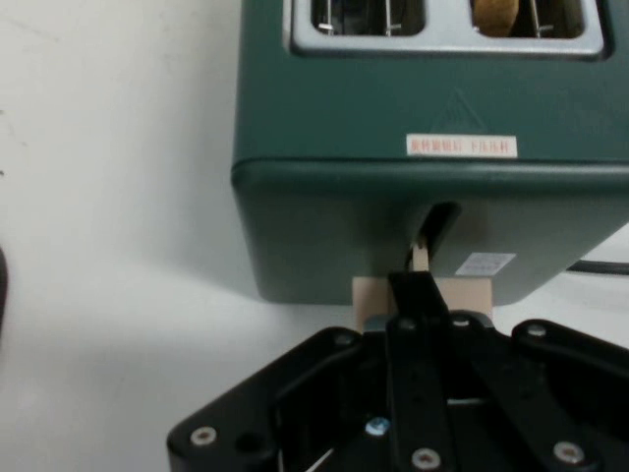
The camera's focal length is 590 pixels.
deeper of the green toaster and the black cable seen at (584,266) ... the black cable
